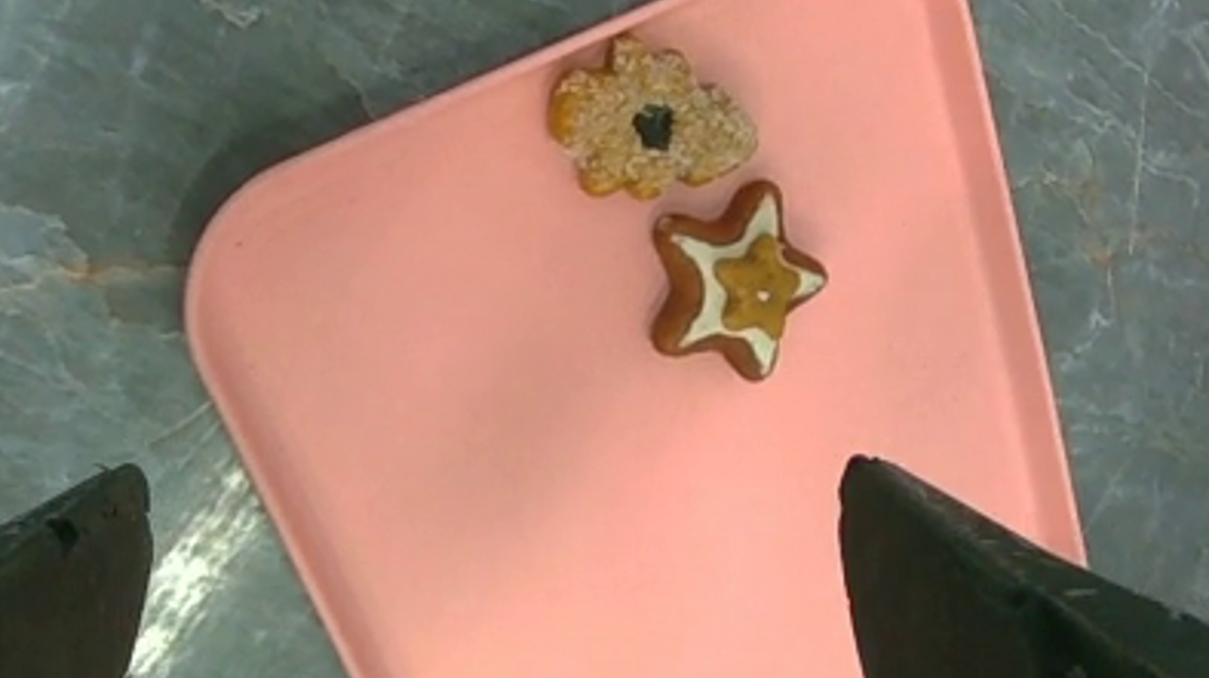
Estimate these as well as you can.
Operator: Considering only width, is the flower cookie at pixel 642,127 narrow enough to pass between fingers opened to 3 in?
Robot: yep
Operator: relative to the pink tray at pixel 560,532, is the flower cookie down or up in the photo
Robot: up
